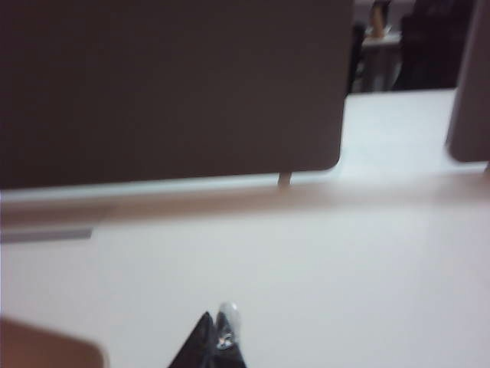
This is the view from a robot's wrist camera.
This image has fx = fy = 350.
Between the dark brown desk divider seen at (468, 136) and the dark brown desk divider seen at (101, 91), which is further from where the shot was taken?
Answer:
The dark brown desk divider seen at (468, 136)
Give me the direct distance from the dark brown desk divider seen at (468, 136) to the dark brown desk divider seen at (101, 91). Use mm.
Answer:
649 mm
